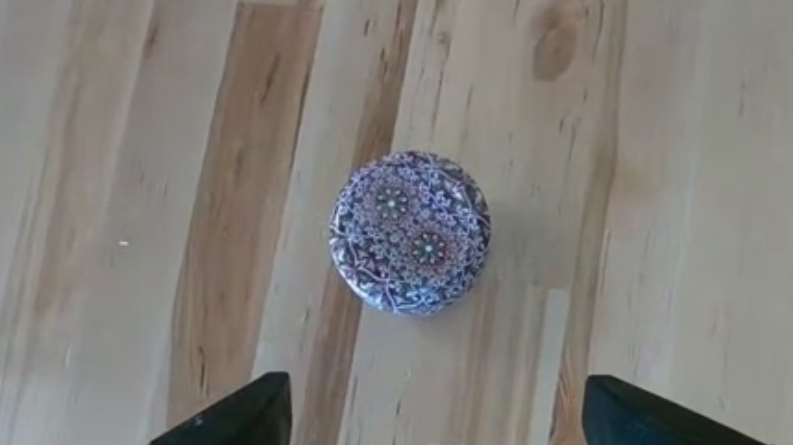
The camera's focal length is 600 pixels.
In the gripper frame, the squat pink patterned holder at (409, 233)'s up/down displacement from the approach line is 0.5 cm up.
